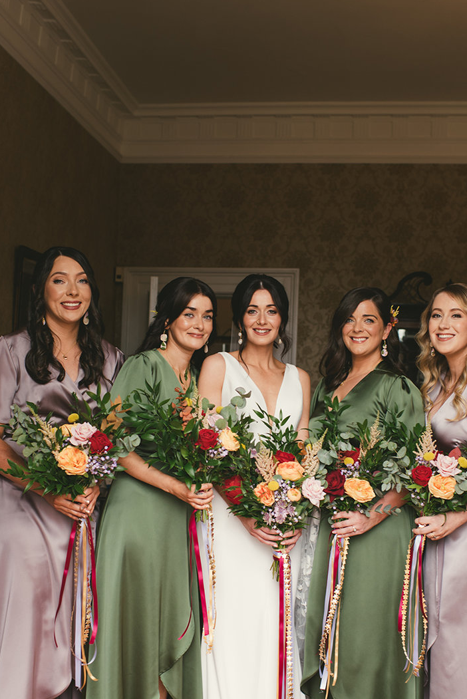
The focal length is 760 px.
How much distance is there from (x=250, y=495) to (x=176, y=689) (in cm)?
81

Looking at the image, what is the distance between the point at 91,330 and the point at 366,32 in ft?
11.7

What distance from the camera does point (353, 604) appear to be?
9.36 feet

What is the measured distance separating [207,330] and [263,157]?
13.7ft

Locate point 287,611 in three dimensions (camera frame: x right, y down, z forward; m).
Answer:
(0.20, 0.97, 2.76)

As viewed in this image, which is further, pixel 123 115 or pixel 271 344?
pixel 123 115

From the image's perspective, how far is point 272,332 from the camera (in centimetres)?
310

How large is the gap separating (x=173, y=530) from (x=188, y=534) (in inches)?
3.7

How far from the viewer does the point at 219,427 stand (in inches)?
103

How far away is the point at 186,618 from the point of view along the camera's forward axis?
9.15ft

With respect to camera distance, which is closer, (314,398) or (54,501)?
(54,501)

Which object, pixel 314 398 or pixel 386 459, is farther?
pixel 314 398

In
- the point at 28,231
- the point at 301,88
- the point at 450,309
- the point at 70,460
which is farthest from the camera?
the point at 301,88

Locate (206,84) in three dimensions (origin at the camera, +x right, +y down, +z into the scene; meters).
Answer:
(-0.22, -2.20, 6.38)

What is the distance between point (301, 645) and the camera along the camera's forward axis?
3.03 m

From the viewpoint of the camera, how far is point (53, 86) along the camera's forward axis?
555 cm

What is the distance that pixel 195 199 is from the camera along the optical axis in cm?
694

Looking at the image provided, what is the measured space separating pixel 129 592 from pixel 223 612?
38 cm

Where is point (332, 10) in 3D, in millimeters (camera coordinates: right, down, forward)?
(653, -2234, 5057)

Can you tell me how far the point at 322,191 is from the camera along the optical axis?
265 inches

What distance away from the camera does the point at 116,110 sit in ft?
22.3

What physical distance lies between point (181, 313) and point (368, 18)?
3.22 meters

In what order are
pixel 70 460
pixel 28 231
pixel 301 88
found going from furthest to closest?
pixel 301 88, pixel 28 231, pixel 70 460
